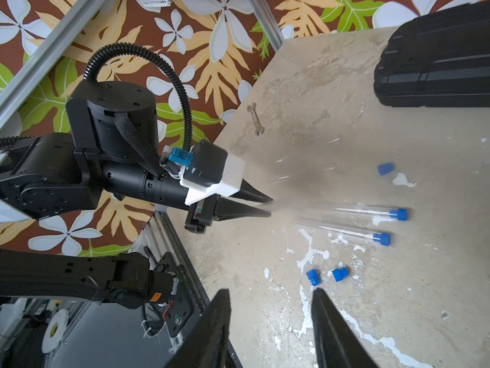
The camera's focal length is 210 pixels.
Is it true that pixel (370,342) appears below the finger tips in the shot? Yes.
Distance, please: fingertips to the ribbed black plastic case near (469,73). Roughly 0.371 m.
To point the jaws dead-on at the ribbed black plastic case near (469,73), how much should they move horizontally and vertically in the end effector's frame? Right: 0.264 m and up: 0.088 m.
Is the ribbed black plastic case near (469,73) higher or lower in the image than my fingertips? Higher.
